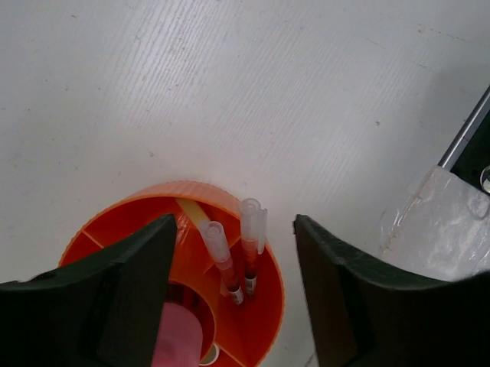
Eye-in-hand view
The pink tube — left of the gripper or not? yes
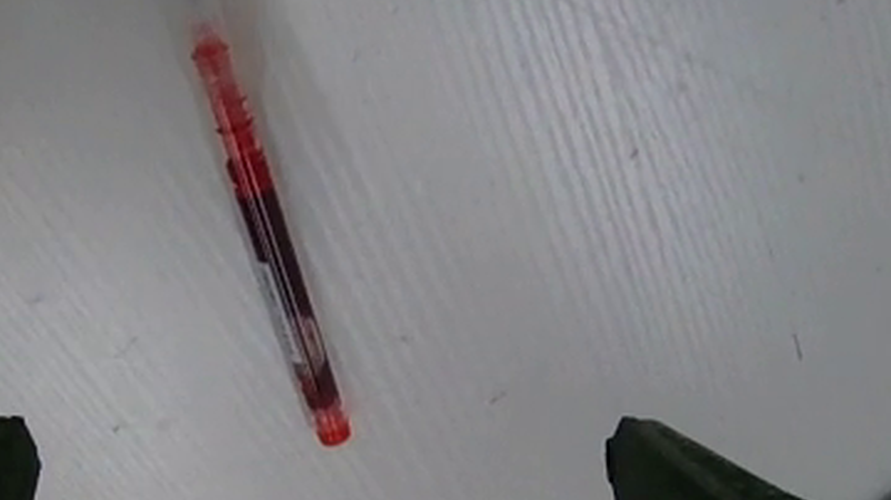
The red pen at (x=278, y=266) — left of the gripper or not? yes
